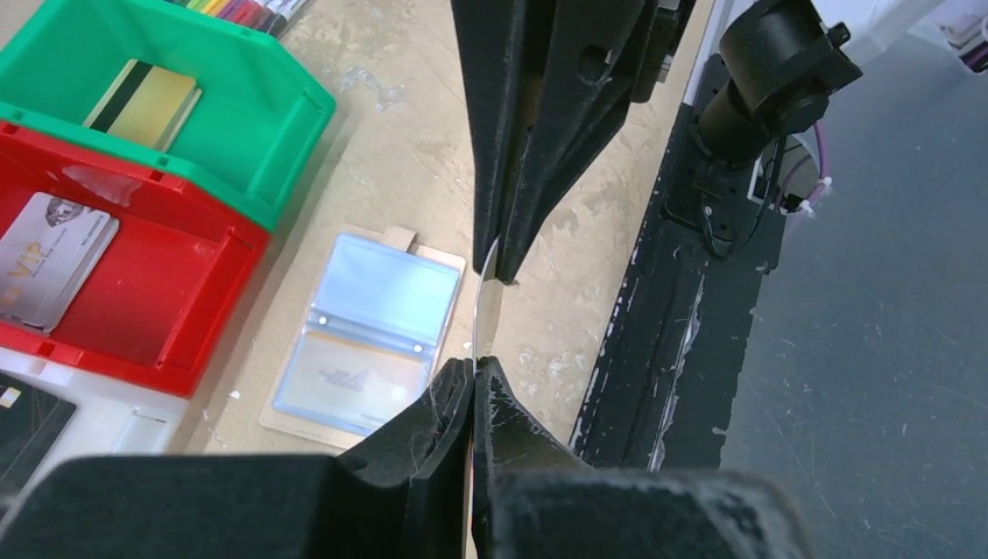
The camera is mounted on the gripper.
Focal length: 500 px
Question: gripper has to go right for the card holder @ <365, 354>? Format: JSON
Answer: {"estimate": false}

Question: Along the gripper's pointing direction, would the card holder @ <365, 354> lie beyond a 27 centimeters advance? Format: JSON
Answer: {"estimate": false}

